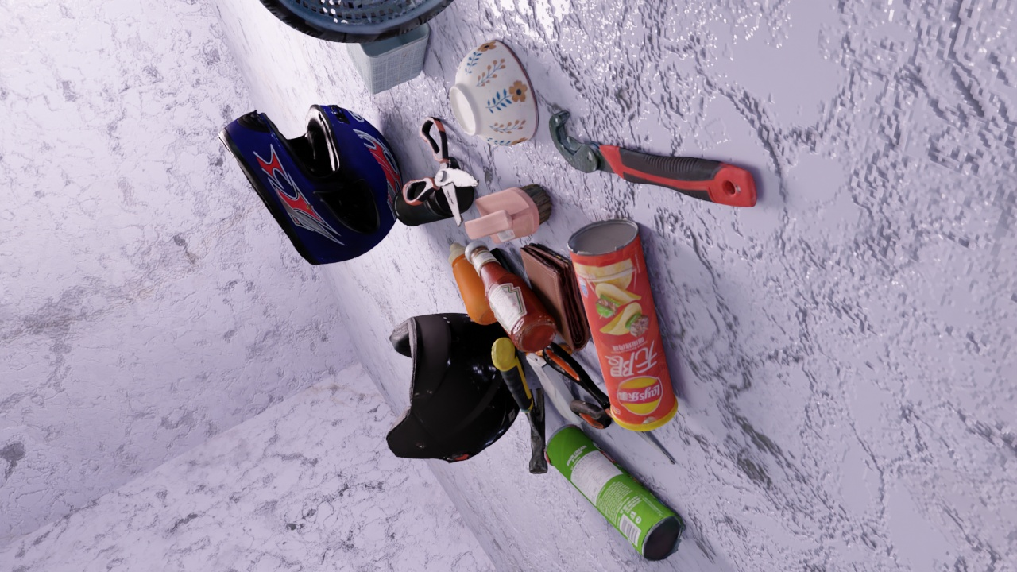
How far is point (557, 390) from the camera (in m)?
1.04
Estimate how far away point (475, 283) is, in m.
1.11
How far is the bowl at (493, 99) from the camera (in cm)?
78.7
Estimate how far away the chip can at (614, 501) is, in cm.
100.7
